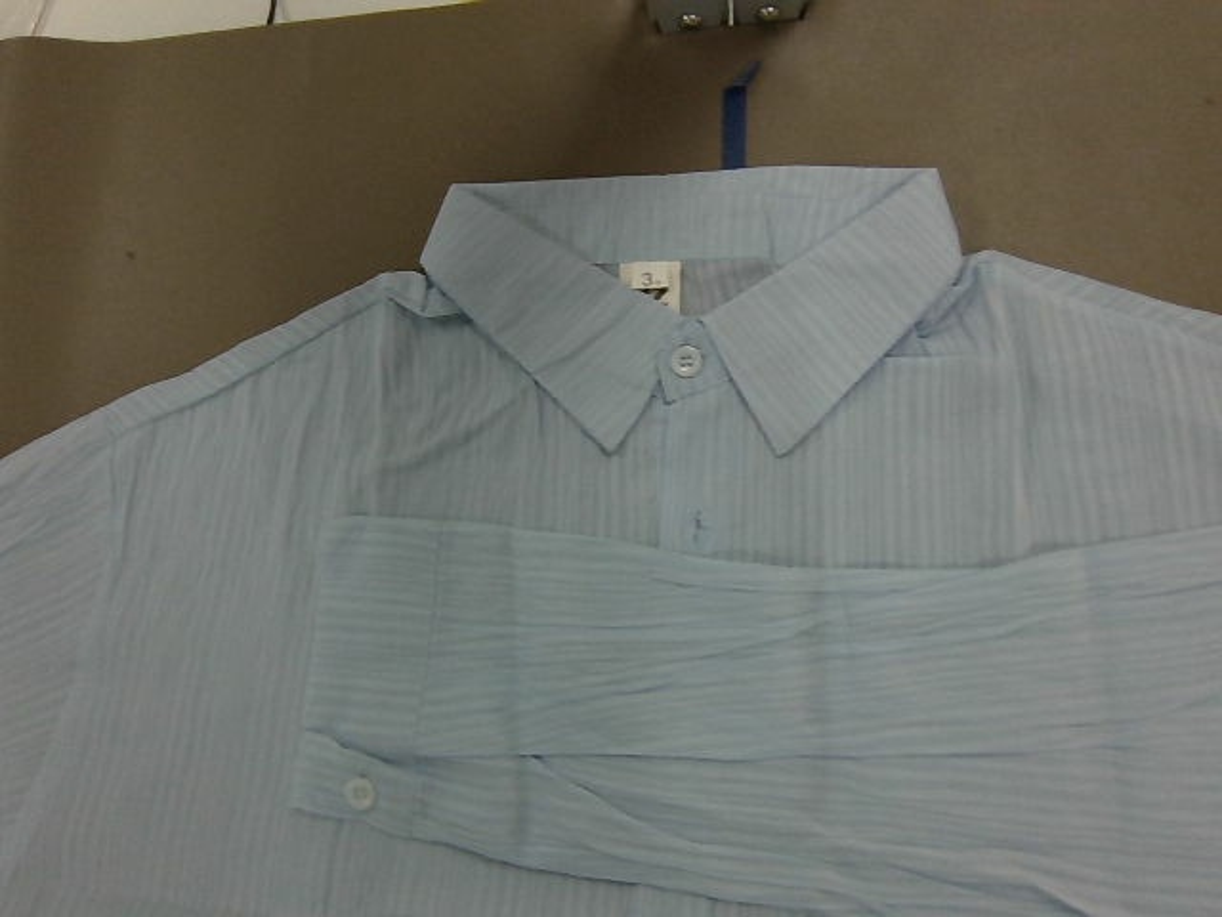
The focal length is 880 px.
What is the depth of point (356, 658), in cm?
34.7
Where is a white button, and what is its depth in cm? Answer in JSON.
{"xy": [684, 362], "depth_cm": 35.1}
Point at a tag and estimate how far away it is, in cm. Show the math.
Location: (659, 277)
Opposite edges: (631, 286), (680, 286)
Apparent span = 680 - 631 = 49 px
True span ≈ 2.0 cm
Depth = focal length * true span / apparent span = 880 * 2.0 / 49 = 35.9 cm
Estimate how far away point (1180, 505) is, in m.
0.313
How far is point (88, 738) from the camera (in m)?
0.357
